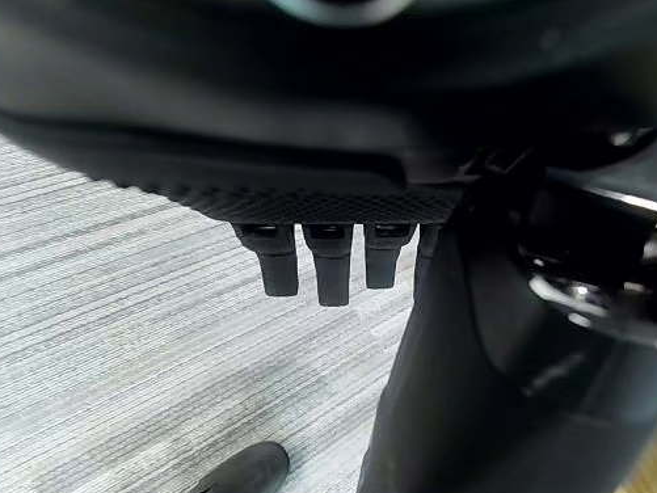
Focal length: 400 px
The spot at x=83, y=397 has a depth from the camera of twenty inches.
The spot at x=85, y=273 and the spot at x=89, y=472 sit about ten inches from each other.
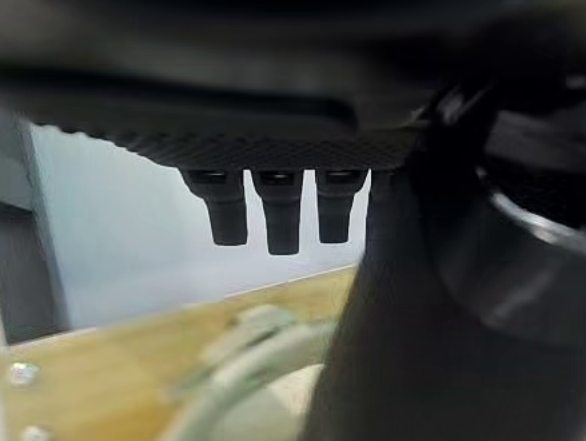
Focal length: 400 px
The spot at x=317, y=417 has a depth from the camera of four inches.
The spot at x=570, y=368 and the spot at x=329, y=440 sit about two inches from each other.
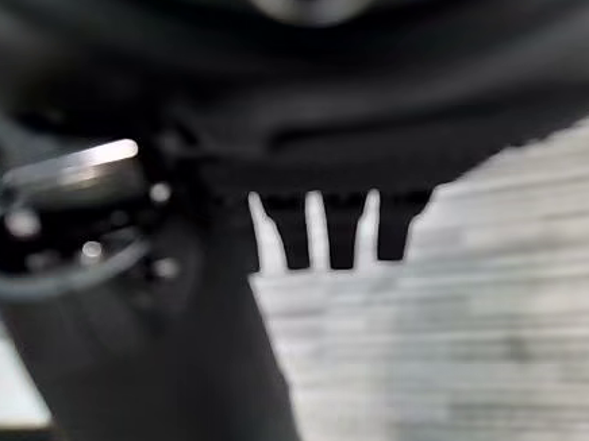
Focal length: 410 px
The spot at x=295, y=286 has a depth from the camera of twenty-seven inches.
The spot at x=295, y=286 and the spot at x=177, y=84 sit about twenty-five inches from each other.
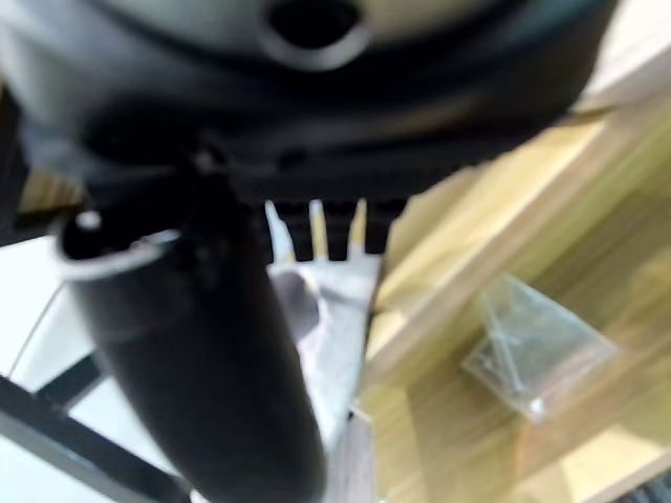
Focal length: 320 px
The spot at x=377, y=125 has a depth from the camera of two inches.
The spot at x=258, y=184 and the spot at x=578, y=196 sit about six inches from each other.
